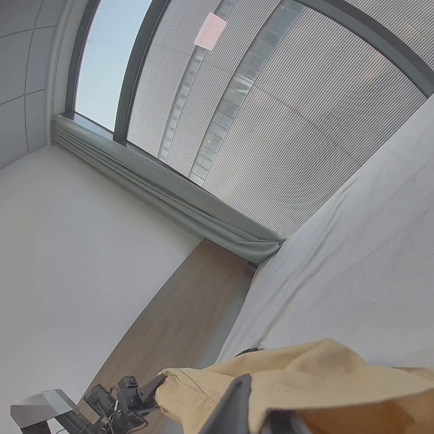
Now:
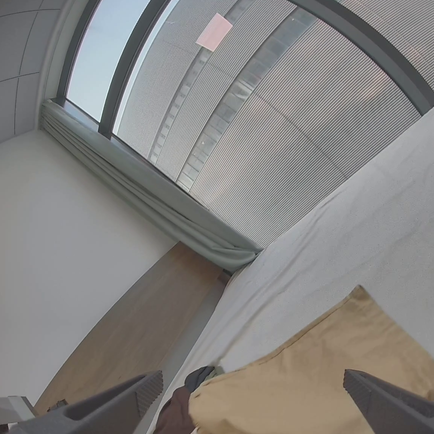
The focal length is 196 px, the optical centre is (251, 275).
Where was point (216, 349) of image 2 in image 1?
[254, 334]
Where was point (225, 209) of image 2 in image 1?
[246, 203]
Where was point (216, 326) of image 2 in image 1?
[250, 314]
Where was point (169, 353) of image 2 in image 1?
[205, 344]
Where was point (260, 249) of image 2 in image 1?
[283, 239]
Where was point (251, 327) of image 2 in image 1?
[288, 309]
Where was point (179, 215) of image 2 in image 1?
[202, 213]
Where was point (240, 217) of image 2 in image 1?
[261, 210]
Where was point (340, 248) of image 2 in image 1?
[365, 229]
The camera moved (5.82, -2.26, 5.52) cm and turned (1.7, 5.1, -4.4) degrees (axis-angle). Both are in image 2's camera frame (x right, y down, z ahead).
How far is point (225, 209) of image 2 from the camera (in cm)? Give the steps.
In image 1: (246, 203)
Lens distortion: small
With the camera's turn undone = (246, 203) rotated by (-1.7, -5.1, 4.4) degrees = (234, 208)
Shift in x = 234 − 225 = 9 px, too small to triangulate
Estimated depth ≈ 125.6 cm
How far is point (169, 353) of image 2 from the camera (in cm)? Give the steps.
In image 1: (205, 344)
Lens distortion: too large to triangulate
Estimated depth ≈ 96.7 cm
